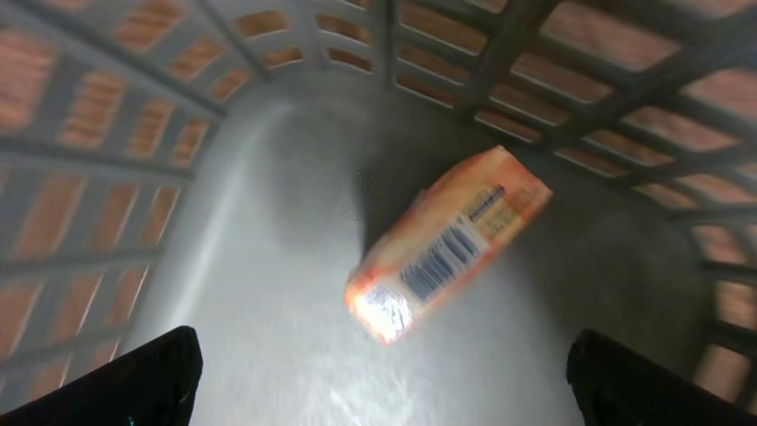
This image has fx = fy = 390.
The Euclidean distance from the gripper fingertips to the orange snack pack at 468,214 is 0.055m.
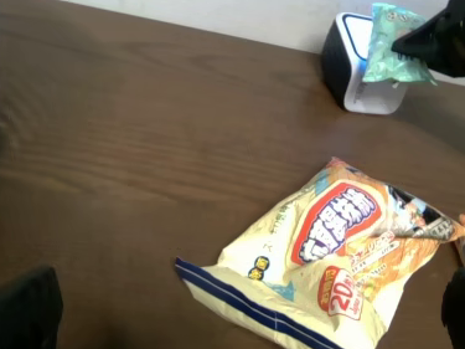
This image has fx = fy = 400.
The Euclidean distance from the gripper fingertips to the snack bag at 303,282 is 0.170m.
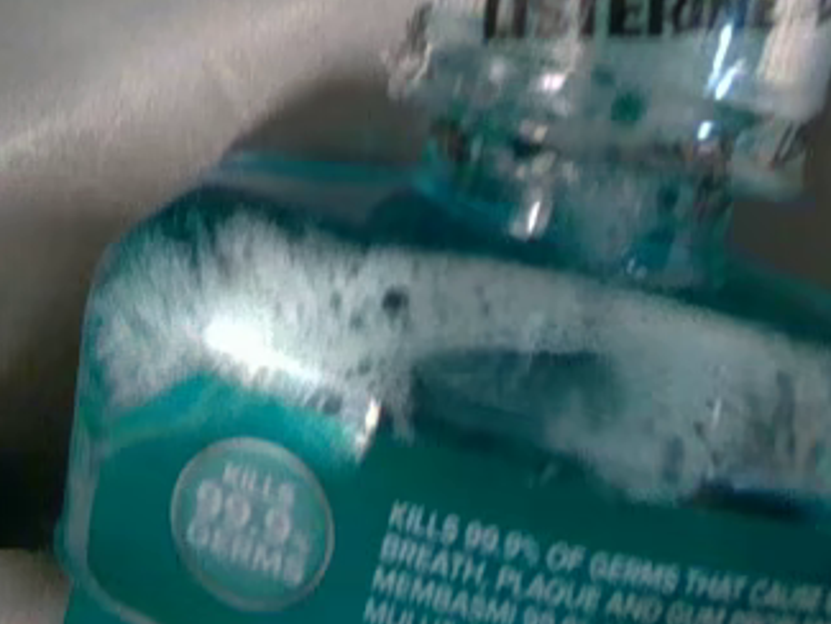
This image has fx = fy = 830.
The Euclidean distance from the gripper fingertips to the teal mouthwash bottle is 0.039m.
